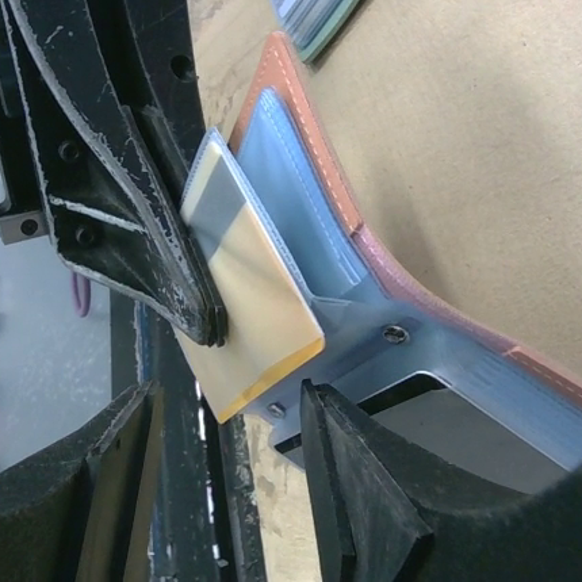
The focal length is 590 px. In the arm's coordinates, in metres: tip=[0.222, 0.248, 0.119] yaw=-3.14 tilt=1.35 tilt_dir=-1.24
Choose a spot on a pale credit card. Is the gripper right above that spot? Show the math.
Pale credit card: at (257, 298)
Where the gripper would land: (252, 372)
Error right in the image ≈ 0.017 m
Error up in the image ≈ 0.013 m
Image right, in the arm's axes = (cos(yaw), sin(yaw)) = (cos(-3.14), sin(-3.14)) = (-1.000, -0.002)
Image up, in the arm's axes = (-sin(yaw), cos(yaw)) = (0.002, -1.000)
Move = error right · image right + error up · image up = 0.017 · (-1.000, -0.002) + 0.013 · (0.002, -1.000) = (-0.017, -0.013) m
Goal = tip + move = (0.222, 0.248) + (-0.017, -0.013) = (0.205, 0.235) m
Distance to move = √((-0.017)² + (-0.013)²) = 0.021 m
Lined up (within 0.02 m)? 0.021 ≥ 0.02, so no
